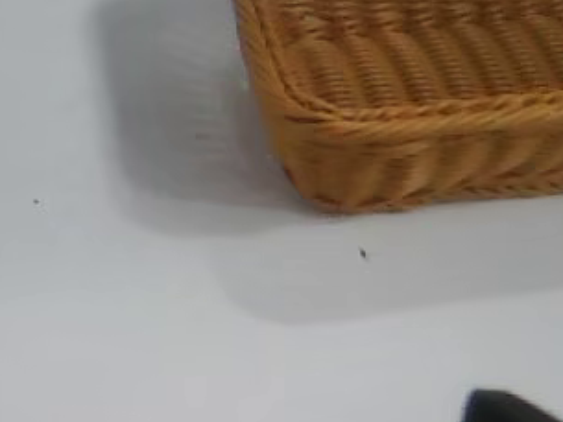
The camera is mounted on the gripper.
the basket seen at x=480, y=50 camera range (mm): 516
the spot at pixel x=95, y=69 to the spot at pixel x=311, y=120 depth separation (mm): 130
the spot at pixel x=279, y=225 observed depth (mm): 434
